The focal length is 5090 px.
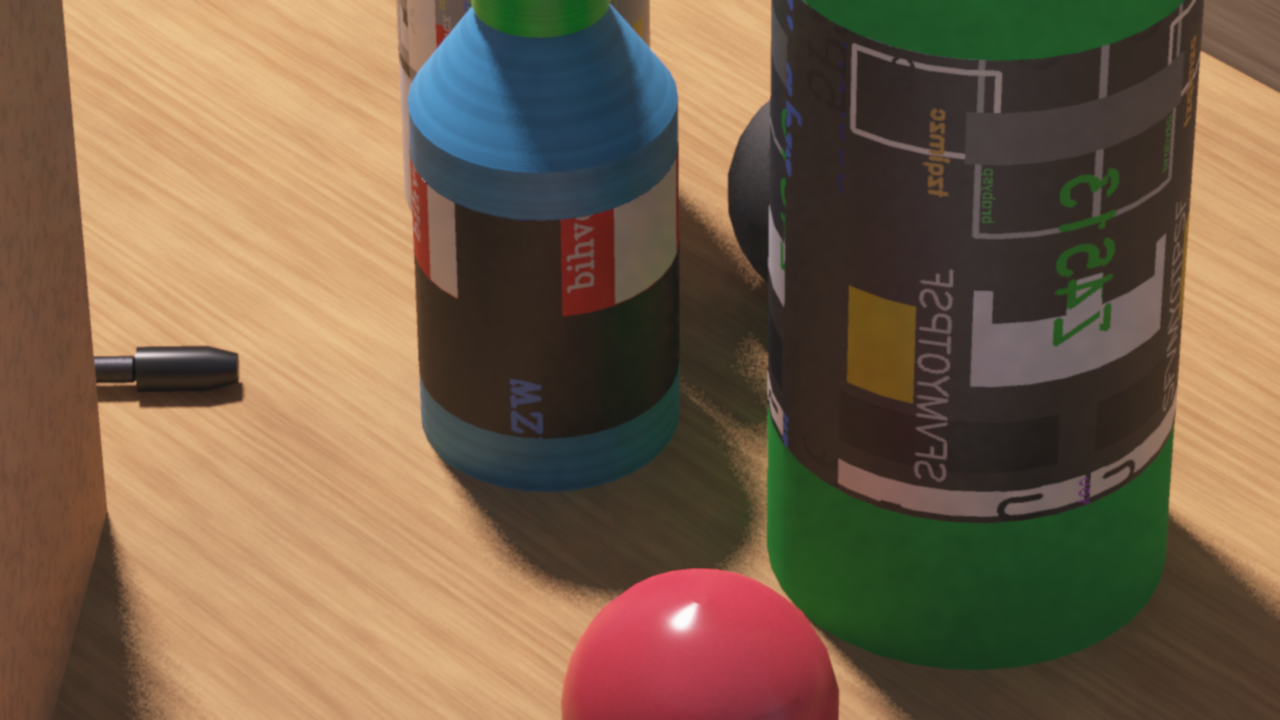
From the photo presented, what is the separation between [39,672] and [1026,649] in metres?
0.209

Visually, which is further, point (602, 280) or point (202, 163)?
point (202, 163)

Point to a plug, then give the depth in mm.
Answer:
(171,368), 1164 mm

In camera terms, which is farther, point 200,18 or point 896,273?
point 200,18

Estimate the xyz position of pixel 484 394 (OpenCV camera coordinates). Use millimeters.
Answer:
(-34, 8, 1128)

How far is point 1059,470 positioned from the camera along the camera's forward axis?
106.0cm

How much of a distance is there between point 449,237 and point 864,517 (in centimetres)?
11.3

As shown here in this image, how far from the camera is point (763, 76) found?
4.187ft

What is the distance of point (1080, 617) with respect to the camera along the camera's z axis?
1.088 meters

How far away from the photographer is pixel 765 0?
130.5 cm

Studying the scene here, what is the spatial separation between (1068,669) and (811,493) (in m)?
0.067

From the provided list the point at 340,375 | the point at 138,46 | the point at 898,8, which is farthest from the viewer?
the point at 138,46

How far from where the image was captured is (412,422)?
1161mm

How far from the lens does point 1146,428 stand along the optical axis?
42.21 inches

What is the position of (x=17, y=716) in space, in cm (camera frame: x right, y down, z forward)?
(-12.7, 7.3, 103.9)

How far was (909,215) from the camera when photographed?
102.3cm

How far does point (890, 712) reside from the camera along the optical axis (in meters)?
1.078

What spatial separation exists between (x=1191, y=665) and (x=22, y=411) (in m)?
0.256
